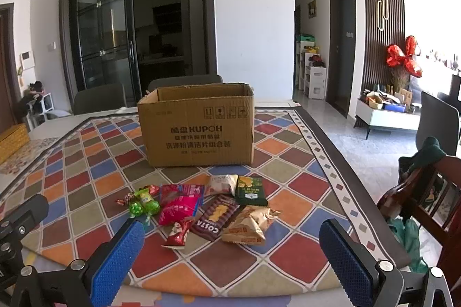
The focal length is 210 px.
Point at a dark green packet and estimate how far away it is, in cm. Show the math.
Pixel: (251, 190)
Endpoints: (235, 190), (264, 191)
Size in the image = sqrt((264 - 235)**2 + (191 - 190)**2) = 29 px
Physical size ~ 5.2 cm
Depth = focal length * physical size / size in the image = 210 * 5.2 / 29 = 37.7 cm
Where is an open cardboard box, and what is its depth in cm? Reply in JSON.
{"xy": [196, 126], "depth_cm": 41.0}
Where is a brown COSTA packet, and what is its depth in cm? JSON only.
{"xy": [217, 217], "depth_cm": 32.3}
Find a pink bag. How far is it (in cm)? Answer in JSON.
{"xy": [180, 202], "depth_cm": 31.2}
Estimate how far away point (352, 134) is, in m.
2.290
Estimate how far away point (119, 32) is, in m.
1.497
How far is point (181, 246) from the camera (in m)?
0.281
